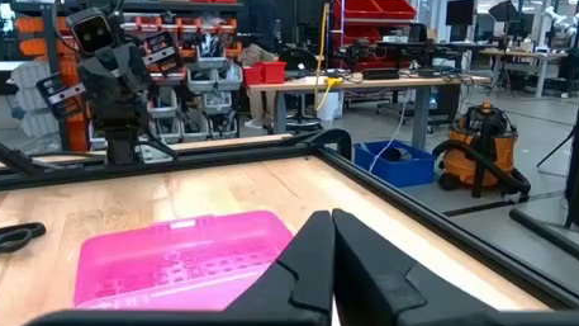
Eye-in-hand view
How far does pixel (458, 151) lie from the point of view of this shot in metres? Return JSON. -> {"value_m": 2.77}
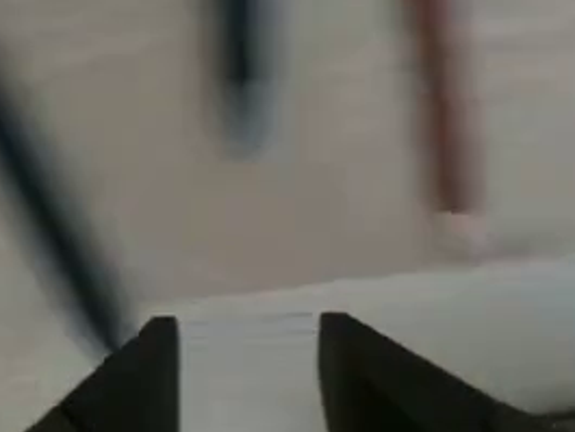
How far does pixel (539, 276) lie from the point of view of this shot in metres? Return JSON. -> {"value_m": 0.18}
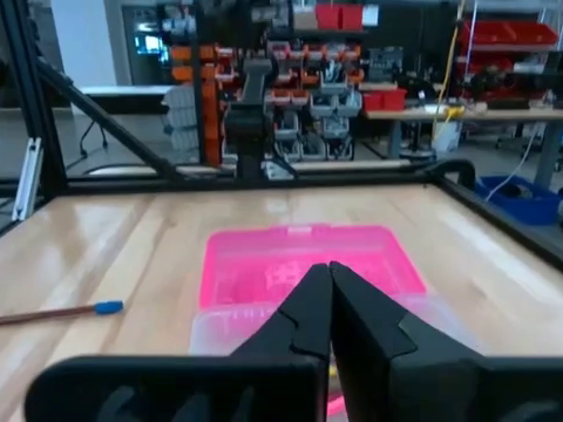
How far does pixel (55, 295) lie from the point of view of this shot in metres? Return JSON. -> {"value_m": 0.41}
